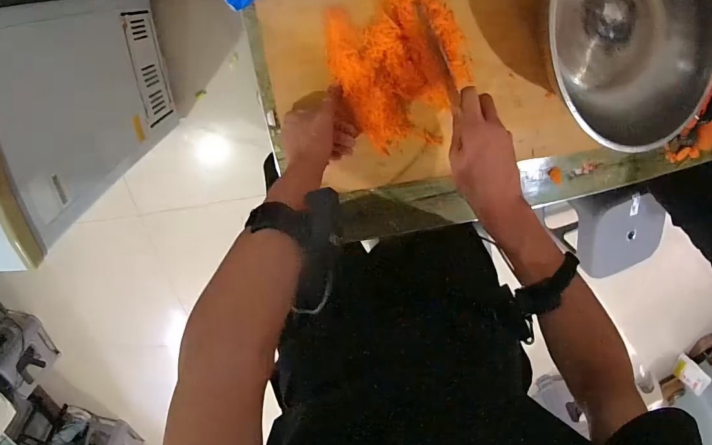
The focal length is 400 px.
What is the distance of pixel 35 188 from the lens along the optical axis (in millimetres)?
662

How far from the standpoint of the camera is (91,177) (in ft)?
2.972

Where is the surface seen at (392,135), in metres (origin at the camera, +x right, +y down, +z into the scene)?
(0.056, -0.132, 0.592)

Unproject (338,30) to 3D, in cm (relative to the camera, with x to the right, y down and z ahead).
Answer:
(-2.3, -25.1, 47.8)

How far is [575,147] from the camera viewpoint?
0.607 m

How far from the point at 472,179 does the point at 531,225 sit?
0.285ft

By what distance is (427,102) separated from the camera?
0.541m

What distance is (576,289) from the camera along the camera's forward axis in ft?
1.292

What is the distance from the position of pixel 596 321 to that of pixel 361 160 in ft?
1.390

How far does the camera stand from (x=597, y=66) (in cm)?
52.4

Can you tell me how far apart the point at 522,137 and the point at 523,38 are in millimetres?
161

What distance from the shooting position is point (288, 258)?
0.367 m

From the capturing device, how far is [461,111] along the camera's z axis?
440mm

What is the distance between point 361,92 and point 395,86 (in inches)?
1.91

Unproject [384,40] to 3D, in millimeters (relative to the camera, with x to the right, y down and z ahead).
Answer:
(38, -234, 474)

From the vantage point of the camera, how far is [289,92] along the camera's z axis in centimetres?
52.9
